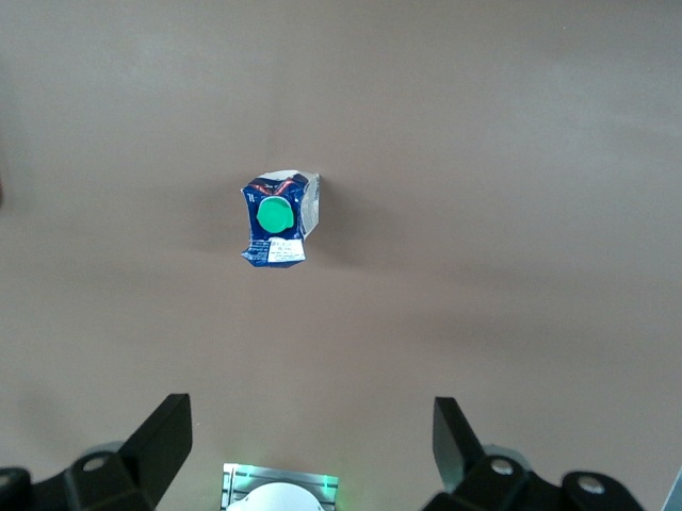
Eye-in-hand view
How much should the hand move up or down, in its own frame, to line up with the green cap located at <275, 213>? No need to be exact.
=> Up 7 cm.
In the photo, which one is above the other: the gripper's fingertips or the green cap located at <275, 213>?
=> The green cap located at <275, 213>.
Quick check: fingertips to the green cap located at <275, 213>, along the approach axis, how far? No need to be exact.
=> 23 cm.
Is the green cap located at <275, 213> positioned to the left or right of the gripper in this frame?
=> Left.
